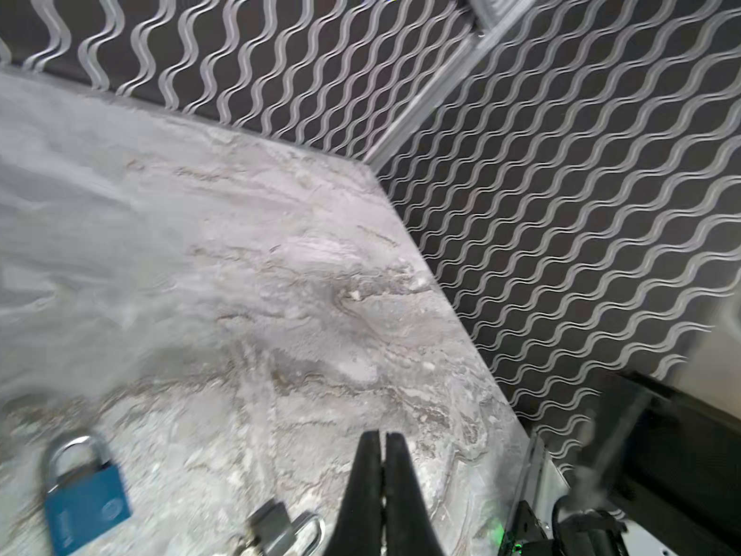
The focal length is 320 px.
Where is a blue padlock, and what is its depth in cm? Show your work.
Location: (87, 506)
Endpoints: (63, 434), (94, 538)
Size in pixels = sqrt((94 - 63)^2 + (538 - 434)^2) = 109 px
True size: about 6.7 cm
Distance from the camera = focal length * true size / size in pixels = 320 * 6.7 / 109 = 19.7 cm
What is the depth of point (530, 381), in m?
0.708
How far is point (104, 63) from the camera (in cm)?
38.7
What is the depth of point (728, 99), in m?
0.486
